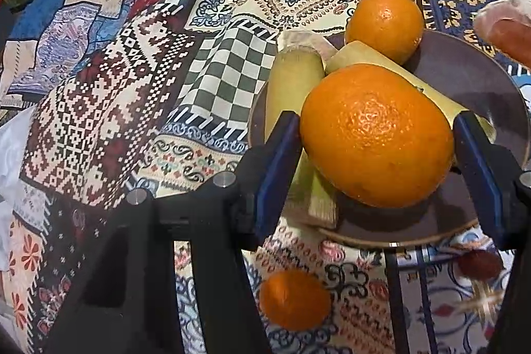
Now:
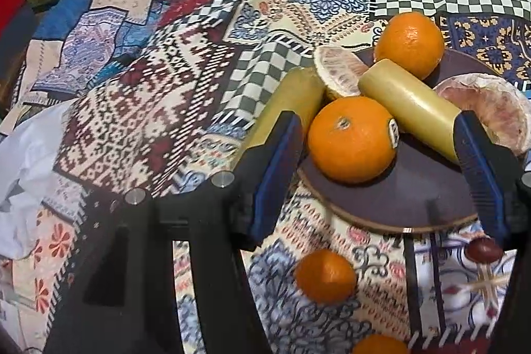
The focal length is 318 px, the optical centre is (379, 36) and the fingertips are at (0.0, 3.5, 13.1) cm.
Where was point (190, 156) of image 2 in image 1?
[143, 160]
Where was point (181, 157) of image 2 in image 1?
[134, 162]
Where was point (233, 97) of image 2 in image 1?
[189, 92]
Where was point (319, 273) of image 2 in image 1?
[288, 295]
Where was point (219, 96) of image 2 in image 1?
[176, 90]
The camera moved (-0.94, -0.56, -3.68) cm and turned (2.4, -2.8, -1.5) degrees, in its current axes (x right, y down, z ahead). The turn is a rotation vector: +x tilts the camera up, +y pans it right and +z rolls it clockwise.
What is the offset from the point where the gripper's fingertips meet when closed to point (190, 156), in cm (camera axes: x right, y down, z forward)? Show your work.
In image 1: (143, 160)
Lens distortion: too large to triangulate
Depth by eye ~ 19.8 cm
Right of the camera ~ -14.3 cm
Down from the camera ~ 9.1 cm
Offset = (right, down, depth) - fingertips = (-14.3, 9.1, 19.8) - (0.0, 3.5, 13.1) = (-14.3, 5.6, 6.7) cm
Between the fingers? no
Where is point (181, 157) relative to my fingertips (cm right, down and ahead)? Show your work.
In image 1: (134, 162)
Lens distortion: too large to triangulate
Depth by eye ~ 20.0 cm
Right of the camera ~ -15.5 cm
Down from the camera ~ 9.5 cm
Offset = (right, down, depth) - fingertips = (-15.5, 9.5, 20.0) - (0.0, 3.5, 13.1) = (-15.5, 6.0, 6.9) cm
Between the fingers? no
